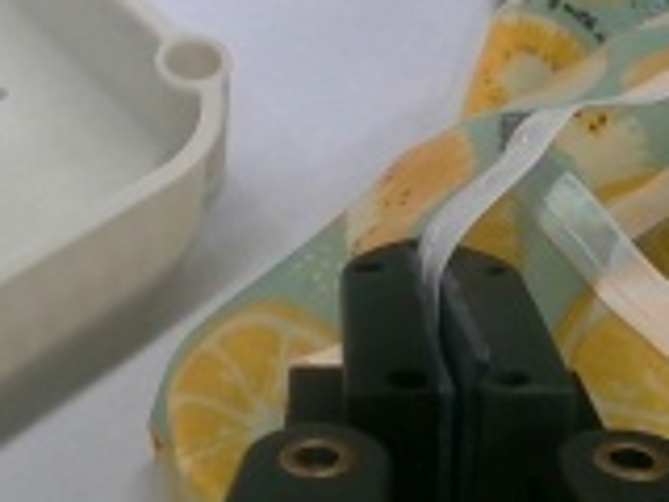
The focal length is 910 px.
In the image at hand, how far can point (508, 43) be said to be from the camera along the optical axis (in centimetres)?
24.8

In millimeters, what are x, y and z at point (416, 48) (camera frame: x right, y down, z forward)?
(24, -58, 270)

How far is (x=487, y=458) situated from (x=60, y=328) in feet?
0.434

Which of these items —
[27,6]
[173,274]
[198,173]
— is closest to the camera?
[198,173]

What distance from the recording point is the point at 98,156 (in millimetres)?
232

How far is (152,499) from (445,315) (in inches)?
4.19

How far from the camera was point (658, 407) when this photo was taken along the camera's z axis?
0.152 m

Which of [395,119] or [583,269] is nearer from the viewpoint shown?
[583,269]

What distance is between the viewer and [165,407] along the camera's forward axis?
0.156 metres

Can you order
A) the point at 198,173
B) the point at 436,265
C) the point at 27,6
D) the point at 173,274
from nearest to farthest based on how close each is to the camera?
the point at 436,265, the point at 198,173, the point at 173,274, the point at 27,6

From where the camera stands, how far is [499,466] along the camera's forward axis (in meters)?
0.082

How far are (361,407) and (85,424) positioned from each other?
0.410 ft

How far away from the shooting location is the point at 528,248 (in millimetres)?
150

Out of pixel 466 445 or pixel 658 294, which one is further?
pixel 658 294

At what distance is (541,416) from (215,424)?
0.077 meters

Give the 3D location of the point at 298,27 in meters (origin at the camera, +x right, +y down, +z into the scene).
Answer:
(-0.010, -0.064, 0.270)

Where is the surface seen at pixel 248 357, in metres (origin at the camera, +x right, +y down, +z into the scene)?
(-0.015, 0.019, 0.159)

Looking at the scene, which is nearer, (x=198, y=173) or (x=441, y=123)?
(x=198, y=173)

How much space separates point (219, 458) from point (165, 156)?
111 millimetres

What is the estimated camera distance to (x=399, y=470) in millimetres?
85

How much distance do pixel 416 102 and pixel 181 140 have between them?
7.2 cm

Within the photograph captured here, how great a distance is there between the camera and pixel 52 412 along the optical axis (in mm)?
194

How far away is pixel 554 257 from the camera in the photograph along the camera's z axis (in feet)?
0.497
